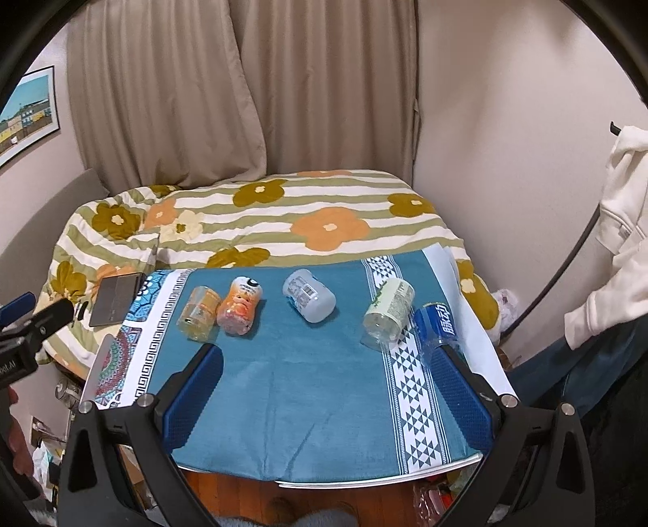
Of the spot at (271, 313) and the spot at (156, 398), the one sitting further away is the spot at (271, 313).
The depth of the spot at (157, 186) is 51.0 inches.
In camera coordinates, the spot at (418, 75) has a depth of 40.5 inches.
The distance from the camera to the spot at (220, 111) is 41.9 inches.
